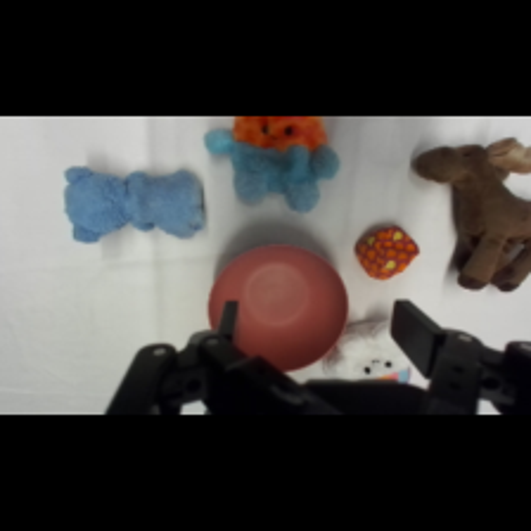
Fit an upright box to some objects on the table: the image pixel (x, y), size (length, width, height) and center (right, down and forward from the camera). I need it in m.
- orange and blue plush toy: [288, 157]; [0.141, 0.096, 0.072]; [0.006, -0.117, 0.335] m
- blue plush toy: [98, 205]; [0.144, 0.080, 0.067]; [-0.148, -0.074, 0.351] m
- orange patterned bean bag: [387, 252]; [0.069, 0.055, 0.051]; [0.154, -0.021, 0.373] m

